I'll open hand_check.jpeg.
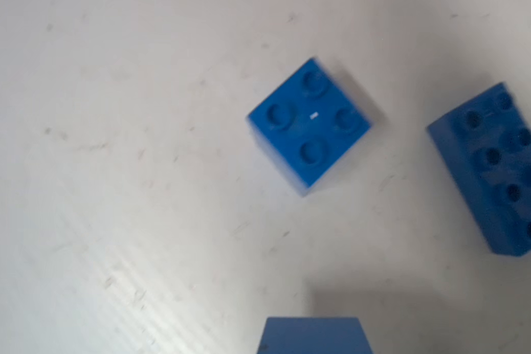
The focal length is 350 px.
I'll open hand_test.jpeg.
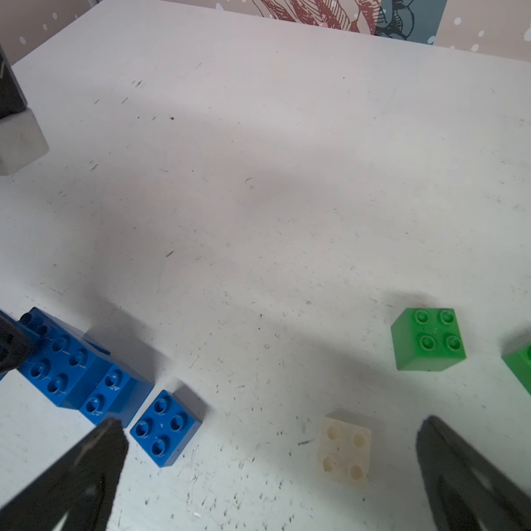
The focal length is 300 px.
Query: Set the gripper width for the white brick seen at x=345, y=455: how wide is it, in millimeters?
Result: approximately 32 mm
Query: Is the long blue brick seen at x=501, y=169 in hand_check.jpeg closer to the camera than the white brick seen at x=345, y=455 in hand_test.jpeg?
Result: yes
